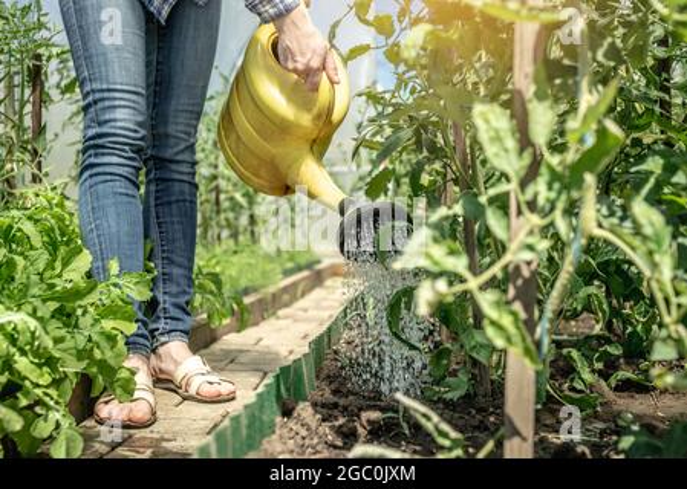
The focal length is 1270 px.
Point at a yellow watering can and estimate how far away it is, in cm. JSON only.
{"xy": [297, 144], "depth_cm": 314.7}
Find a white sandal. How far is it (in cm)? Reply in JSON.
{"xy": [195, 381], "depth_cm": 317.4}
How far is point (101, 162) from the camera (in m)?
2.988
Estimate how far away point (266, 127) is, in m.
3.148
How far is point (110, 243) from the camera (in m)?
2.977
